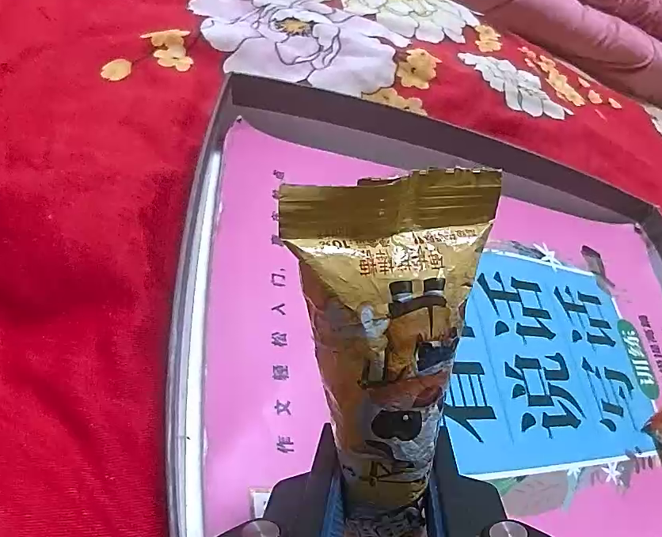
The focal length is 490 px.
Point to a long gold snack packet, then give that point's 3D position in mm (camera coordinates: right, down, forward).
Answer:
[393, 318], at (10, 8, 77)

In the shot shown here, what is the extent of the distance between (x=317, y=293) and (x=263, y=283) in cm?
10.8

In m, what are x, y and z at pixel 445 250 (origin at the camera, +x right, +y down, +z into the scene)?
(0.018, -0.003, 0.078)

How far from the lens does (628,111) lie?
470 mm

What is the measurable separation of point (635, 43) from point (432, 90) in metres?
0.583

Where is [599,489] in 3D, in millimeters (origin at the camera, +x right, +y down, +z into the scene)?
(112, 93, 168)

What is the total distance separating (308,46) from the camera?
30.5 centimetres

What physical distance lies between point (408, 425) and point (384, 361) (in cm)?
1.4

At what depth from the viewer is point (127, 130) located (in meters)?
0.208

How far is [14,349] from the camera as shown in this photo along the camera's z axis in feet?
0.466

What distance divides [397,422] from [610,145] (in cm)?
38.9

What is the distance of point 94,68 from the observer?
0.752 ft

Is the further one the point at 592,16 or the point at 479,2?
the point at 592,16

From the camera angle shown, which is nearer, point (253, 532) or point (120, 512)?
point (253, 532)

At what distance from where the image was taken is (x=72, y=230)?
16.1 cm

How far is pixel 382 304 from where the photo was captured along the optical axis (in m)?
0.076

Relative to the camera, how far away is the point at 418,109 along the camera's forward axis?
0.315 m

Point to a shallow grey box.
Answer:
[193,277]
